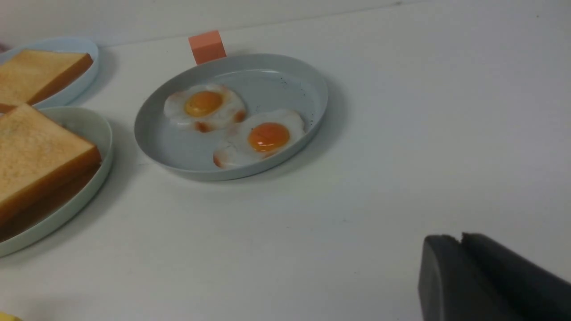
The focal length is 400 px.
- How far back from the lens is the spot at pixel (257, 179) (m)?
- roughly 0.33 metres
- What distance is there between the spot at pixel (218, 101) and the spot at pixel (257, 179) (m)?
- roughly 0.12 metres
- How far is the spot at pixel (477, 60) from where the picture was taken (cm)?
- roughly 41 centimetres
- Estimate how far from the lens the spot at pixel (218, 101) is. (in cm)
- roughly 41 centimetres
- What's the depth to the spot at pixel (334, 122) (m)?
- roughly 0.37 metres
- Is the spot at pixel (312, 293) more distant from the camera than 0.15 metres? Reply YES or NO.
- YES
